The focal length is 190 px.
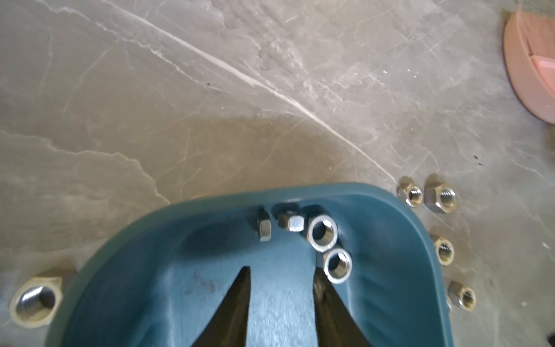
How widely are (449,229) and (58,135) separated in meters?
0.320

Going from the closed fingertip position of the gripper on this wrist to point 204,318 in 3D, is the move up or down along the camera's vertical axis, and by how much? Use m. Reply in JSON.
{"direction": "down", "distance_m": 0.043}

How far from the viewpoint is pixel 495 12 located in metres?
0.238

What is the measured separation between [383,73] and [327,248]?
16.2 cm

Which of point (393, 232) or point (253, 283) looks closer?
point (393, 232)

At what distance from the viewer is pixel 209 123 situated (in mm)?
146

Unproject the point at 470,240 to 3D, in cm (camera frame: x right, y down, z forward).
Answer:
(18.9, 6.7, 19.0)

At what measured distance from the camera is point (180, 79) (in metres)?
0.145

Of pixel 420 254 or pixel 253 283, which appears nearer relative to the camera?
pixel 420 254

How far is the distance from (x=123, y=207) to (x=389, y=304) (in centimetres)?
18.7

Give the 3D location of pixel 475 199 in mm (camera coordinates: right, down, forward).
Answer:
(201, 30, 197)

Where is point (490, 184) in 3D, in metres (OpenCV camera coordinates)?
(0.224, 0.016, 0.204)

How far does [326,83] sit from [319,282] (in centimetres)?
14.9

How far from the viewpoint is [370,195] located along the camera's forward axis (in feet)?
0.314

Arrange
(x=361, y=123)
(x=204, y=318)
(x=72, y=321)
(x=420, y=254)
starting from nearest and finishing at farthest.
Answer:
(x=72, y=321) → (x=420, y=254) → (x=204, y=318) → (x=361, y=123)

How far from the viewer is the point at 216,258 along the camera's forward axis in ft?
0.437

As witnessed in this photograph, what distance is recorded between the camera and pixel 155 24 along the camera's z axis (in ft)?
0.474

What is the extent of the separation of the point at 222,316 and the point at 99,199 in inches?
4.62

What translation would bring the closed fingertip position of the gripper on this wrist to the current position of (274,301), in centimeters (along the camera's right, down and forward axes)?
(-0.3, 3.9, 4.4)

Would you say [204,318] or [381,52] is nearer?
[204,318]

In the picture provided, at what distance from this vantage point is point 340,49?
179mm

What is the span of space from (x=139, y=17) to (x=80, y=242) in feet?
0.493

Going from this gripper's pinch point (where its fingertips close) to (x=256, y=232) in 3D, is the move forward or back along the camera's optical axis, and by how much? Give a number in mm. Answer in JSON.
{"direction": "forward", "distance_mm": 46}

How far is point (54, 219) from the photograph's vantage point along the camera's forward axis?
0.119 meters

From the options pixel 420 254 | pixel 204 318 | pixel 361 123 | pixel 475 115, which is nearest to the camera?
pixel 420 254

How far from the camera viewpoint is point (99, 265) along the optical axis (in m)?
0.067

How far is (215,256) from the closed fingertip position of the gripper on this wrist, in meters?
0.058
